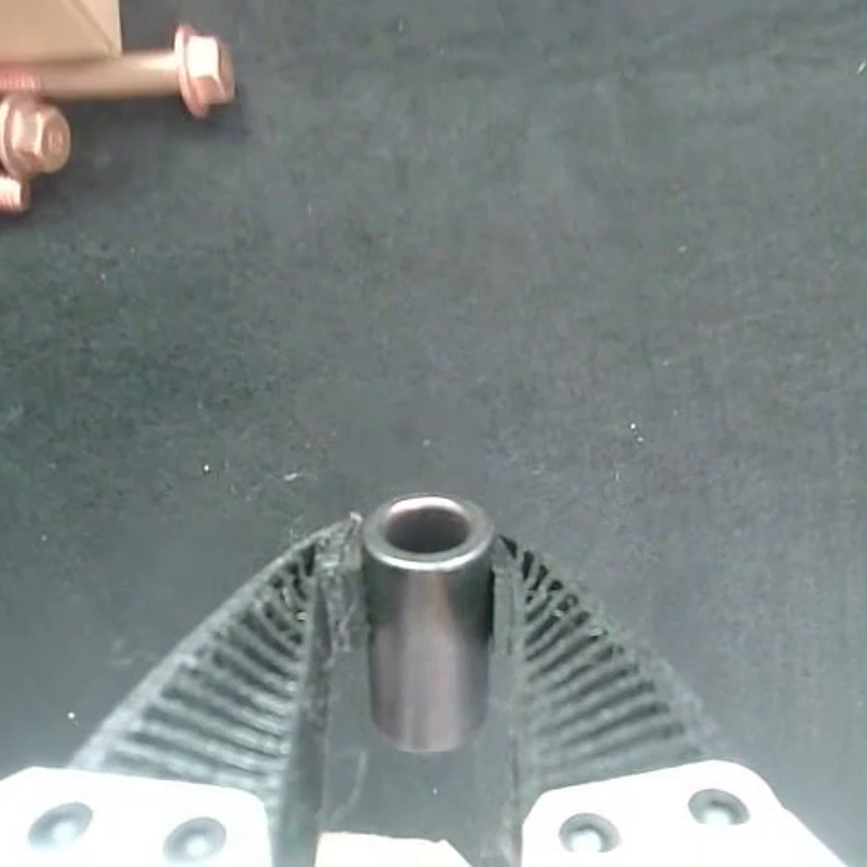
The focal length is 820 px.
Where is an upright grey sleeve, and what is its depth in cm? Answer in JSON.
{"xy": [427, 633], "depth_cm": 12.0}
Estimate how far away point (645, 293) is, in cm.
23.0
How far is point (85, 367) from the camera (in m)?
0.220
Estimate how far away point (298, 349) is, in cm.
22.3
